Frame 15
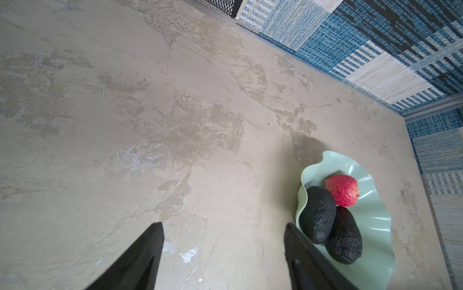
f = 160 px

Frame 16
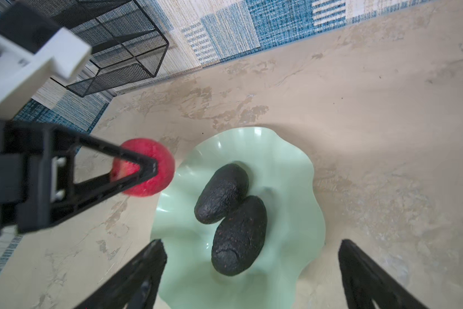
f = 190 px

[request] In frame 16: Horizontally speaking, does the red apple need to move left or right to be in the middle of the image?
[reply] right
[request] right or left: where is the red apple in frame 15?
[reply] right
